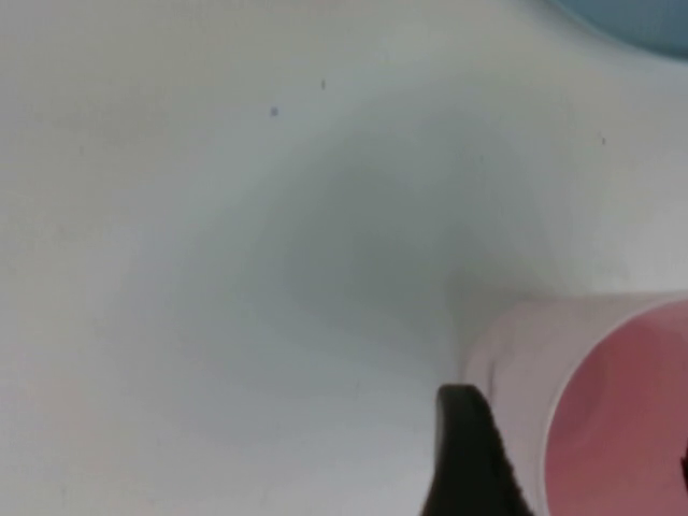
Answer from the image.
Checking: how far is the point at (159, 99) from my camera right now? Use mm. From the viewpoint of this photo, the point at (159, 99) is 203 mm away.
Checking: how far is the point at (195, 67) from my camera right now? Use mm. From the viewpoint of this photo, the point at (195, 67) is 204 mm away.
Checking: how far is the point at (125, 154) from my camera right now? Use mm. From the viewpoint of this photo, the point at (125, 154) is 202 mm away.
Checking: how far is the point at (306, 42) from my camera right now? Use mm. From the viewpoint of this photo, the point at (306, 42) is 208 mm away.
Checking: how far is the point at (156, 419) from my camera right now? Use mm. From the viewpoint of this photo, the point at (156, 419) is 207 mm away.
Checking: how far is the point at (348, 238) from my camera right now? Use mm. From the viewpoint of this photo, the point at (348, 238) is 212 mm away.
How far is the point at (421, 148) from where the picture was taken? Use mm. Relative to the camera, the point at (421, 148) sits at a depth of 214 mm.
